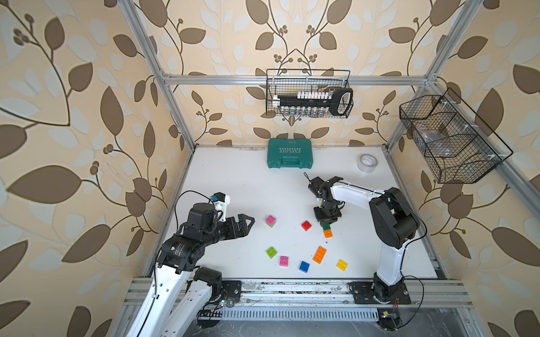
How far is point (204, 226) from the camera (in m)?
0.540
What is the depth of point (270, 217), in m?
0.905
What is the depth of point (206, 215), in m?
0.538
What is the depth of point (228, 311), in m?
0.722
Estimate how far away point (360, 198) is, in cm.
58.8
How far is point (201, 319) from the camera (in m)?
0.711
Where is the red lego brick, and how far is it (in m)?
(306, 225), 0.905 m
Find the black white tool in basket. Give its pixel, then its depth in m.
(338, 101), 0.848 m
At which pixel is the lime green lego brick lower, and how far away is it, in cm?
(271, 252), 83.5 cm
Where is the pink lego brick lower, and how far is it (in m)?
(284, 260), 0.815 m
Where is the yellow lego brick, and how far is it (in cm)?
(342, 265), 81.2 cm
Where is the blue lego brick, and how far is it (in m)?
(304, 266), 0.802 m
